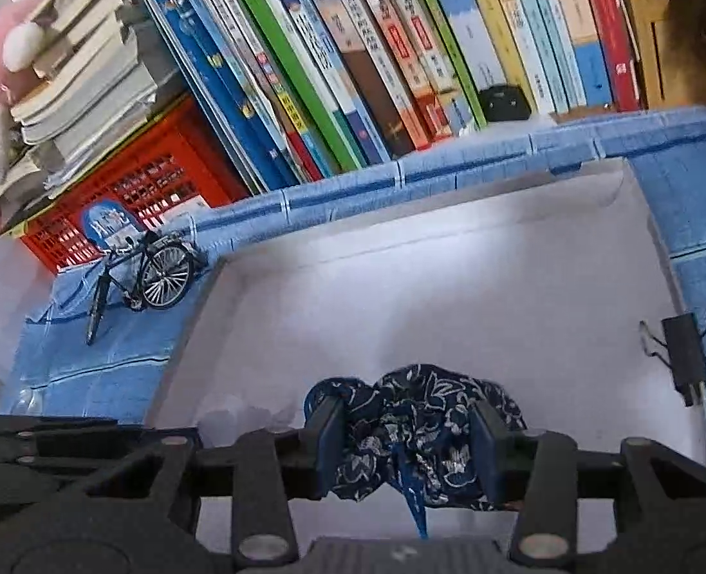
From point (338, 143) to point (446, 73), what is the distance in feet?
0.386

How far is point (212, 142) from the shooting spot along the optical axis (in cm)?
42.0

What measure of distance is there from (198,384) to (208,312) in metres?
0.056

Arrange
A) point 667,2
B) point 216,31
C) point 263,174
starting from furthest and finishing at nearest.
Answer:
1. point 263,174
2. point 216,31
3. point 667,2

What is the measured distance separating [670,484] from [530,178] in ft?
0.782

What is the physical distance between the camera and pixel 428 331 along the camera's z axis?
262mm

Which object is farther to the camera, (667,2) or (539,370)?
(667,2)

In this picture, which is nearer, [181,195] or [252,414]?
[252,414]

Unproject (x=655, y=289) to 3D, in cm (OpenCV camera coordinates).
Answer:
(14.2, 0.1, 19.4)

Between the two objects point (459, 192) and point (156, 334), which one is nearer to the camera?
point (459, 192)

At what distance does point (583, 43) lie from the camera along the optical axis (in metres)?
0.319

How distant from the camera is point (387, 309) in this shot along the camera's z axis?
28.8 centimetres

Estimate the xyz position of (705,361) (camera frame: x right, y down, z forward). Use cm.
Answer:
(13.4, 2.8, 14.6)

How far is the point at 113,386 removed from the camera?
38.3cm

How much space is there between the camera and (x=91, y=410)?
1.245 feet

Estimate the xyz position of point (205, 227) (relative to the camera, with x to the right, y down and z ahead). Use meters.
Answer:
(-0.146, -0.058, 0.457)

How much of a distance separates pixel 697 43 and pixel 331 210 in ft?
1.036

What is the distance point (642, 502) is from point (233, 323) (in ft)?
1.063

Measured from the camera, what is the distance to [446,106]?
0.393 meters

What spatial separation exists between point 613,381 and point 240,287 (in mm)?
279

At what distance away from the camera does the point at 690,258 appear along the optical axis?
0.211 meters

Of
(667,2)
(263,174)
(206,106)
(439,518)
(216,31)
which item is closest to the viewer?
(439,518)

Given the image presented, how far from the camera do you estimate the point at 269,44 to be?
14.30 inches
